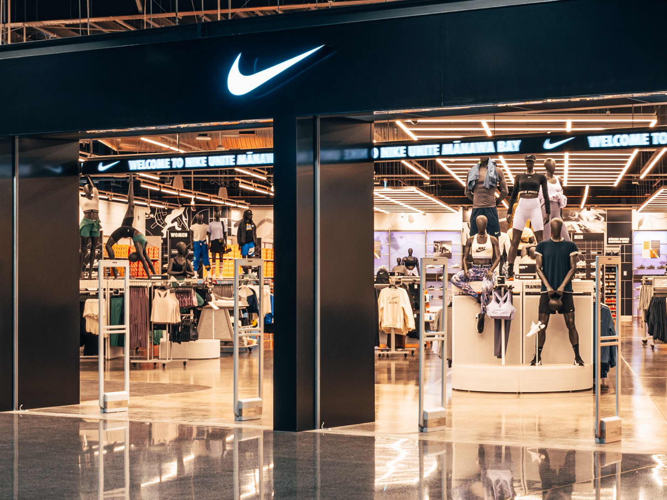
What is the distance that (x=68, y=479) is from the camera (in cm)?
1010

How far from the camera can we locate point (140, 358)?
21288 mm

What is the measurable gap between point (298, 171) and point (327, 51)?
3.80 feet

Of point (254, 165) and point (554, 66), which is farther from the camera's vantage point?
point (254, 165)

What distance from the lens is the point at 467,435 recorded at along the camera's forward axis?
12.0m

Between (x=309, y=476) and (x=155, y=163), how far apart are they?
527 cm

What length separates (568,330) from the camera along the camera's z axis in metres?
15.3

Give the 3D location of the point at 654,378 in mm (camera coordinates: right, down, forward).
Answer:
(4077, 1645, 16708)

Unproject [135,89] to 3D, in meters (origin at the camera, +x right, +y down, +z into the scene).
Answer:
(-1.94, -1.63, 13.77)

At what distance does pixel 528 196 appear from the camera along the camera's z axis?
1328cm

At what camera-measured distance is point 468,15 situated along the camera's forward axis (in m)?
11.4

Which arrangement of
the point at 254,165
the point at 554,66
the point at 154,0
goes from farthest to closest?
the point at 154,0 > the point at 254,165 > the point at 554,66

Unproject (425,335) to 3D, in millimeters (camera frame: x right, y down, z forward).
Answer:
(1063, 963, 15227)

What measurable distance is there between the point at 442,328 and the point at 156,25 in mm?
7424

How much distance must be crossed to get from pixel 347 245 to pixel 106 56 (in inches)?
128

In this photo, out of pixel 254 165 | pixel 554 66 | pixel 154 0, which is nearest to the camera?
pixel 554 66

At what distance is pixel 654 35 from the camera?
10305 millimetres

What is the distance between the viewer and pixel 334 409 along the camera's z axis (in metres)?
12.8

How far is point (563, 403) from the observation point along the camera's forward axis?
14739 mm

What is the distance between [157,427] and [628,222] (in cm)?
1355

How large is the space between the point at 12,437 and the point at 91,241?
5.80 m

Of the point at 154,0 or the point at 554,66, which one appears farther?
the point at 154,0
